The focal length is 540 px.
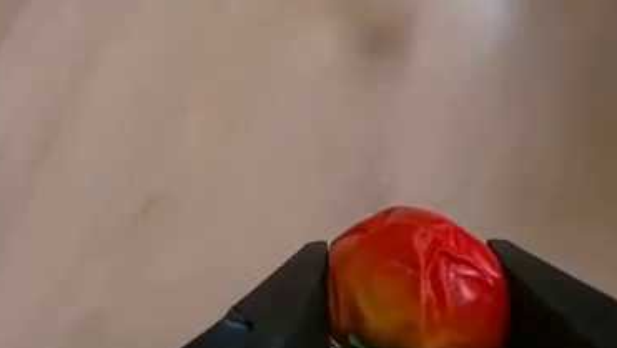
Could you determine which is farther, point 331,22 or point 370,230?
point 331,22

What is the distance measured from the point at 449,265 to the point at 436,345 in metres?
0.013

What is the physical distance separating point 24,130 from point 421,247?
20.7 cm

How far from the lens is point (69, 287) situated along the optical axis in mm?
205

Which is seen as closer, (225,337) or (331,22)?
(225,337)

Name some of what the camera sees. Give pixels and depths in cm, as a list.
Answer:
- small red tomato [418, 290]: 8.4 cm

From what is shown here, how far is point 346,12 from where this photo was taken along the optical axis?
0.262 metres

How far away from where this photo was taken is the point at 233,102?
0.239m

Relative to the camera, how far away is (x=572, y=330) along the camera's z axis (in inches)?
2.69

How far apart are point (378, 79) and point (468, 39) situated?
49 millimetres

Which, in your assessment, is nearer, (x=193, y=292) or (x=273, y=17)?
(x=193, y=292)

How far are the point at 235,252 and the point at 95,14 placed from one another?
14.3 centimetres

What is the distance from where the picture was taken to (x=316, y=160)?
224 mm

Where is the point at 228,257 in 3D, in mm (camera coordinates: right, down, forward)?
(-30, 31, 206)

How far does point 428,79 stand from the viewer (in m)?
0.241

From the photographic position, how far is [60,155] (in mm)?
232

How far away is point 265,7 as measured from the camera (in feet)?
0.871

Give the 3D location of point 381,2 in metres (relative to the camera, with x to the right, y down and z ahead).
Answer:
(0.036, -0.084, 0.264)
